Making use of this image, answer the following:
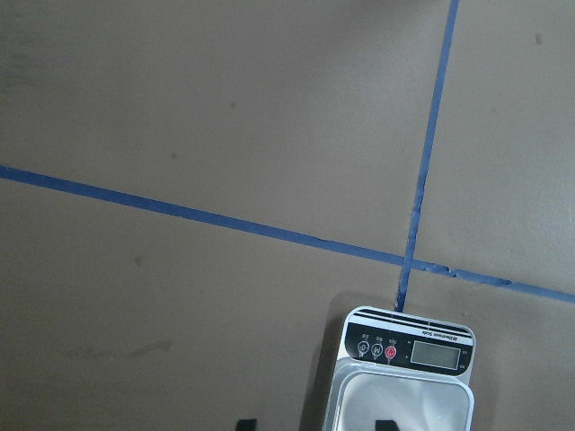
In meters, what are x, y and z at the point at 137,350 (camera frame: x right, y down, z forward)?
(-0.131, 0.116, 0.364)

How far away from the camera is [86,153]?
35.6cm

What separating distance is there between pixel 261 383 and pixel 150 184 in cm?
21.0

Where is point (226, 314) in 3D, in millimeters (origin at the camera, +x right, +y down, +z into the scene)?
(-56, 89, 385)

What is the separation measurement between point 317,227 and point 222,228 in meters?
0.093

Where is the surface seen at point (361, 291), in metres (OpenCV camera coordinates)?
(0.074, 0.074, 0.420)

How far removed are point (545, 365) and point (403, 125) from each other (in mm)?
322

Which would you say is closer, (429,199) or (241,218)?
(241,218)

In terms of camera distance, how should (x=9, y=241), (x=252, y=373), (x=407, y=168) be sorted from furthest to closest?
(x=407, y=168), (x=252, y=373), (x=9, y=241)

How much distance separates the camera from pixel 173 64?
37.6 centimetres

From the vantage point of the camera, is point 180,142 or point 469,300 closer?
point 180,142

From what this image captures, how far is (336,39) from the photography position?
1.371 feet

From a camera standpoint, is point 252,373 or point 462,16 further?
point 462,16

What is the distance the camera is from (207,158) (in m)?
0.383

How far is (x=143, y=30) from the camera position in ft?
1.213

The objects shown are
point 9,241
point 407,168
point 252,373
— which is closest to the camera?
point 9,241

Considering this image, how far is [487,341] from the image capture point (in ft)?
1.504

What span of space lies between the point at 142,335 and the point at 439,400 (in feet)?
0.937

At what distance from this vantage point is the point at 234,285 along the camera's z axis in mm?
387

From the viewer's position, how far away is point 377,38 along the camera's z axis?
430mm

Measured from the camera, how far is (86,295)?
35.4 centimetres

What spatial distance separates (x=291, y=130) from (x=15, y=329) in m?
0.293

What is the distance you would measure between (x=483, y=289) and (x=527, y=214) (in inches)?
4.05
